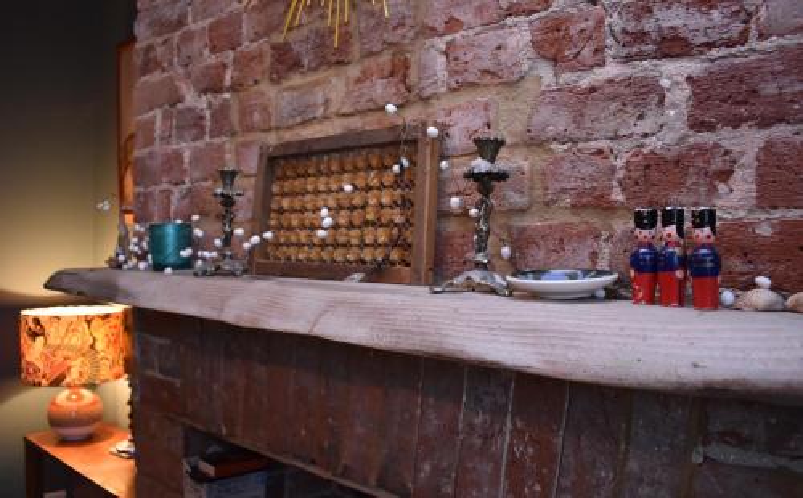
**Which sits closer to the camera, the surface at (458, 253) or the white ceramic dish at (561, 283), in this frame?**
the white ceramic dish at (561, 283)

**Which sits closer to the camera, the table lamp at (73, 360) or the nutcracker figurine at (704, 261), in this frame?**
the nutcracker figurine

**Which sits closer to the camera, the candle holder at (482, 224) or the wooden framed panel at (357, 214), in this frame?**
the candle holder

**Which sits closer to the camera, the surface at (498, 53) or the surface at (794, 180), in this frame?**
the surface at (794, 180)

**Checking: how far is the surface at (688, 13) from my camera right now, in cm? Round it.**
108cm

